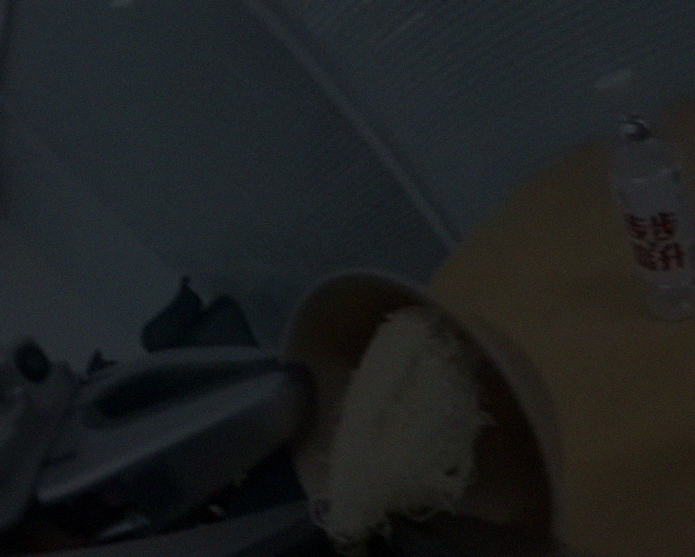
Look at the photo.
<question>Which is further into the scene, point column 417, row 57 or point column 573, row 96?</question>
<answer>point column 417, row 57</answer>
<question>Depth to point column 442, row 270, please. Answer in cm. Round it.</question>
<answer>66</answer>
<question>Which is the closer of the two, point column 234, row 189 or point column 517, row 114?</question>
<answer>point column 517, row 114</answer>
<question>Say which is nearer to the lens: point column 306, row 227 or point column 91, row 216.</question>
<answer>point column 306, row 227</answer>
